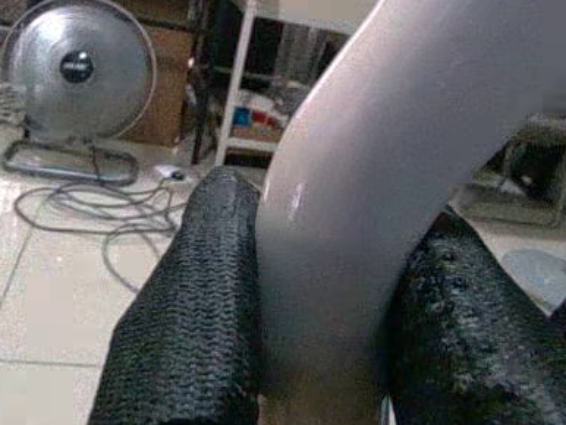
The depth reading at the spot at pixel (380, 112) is 2.7 inches.
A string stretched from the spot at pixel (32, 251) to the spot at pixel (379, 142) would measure 53.3 inches.
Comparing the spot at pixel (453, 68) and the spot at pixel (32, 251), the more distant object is the spot at pixel (32, 251).
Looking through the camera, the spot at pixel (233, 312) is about 2.4 inches away.
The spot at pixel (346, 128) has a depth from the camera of 2.7 inches.
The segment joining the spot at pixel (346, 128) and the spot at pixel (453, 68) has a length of 0.5 inches.
